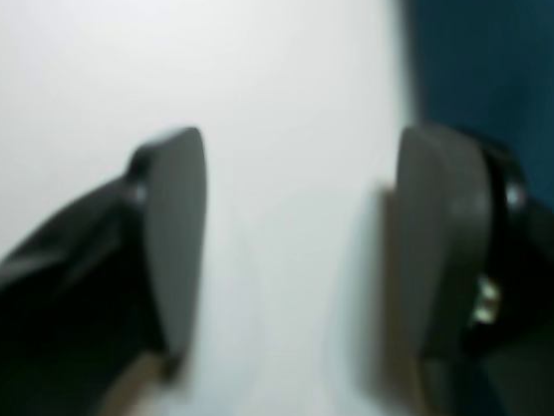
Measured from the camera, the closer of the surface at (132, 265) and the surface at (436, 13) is the surface at (132, 265).
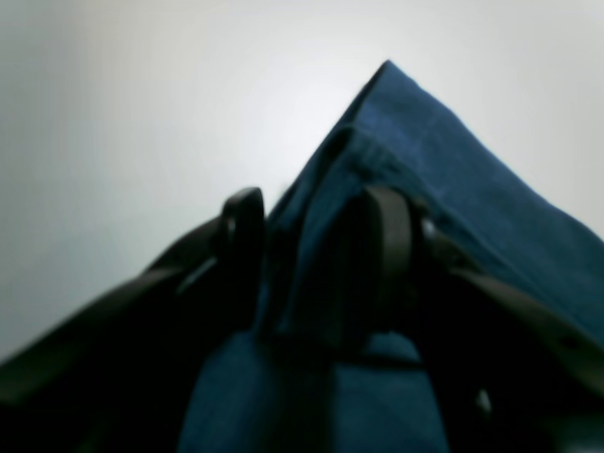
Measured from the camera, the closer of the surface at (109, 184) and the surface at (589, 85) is the surface at (109, 184).
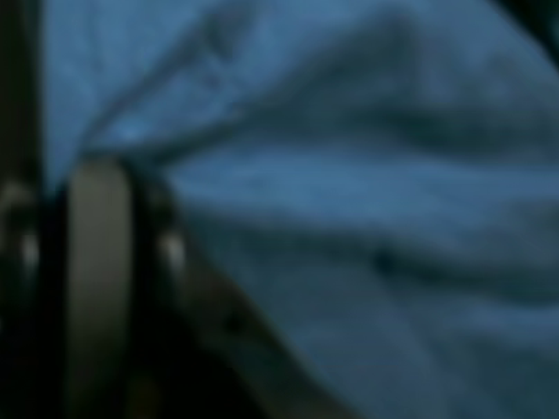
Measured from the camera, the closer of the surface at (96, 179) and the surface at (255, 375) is the surface at (255, 375).
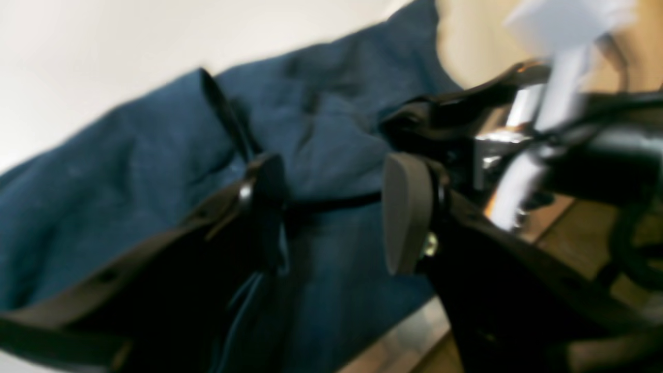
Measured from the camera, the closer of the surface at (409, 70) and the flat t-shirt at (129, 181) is the flat t-shirt at (129, 181).
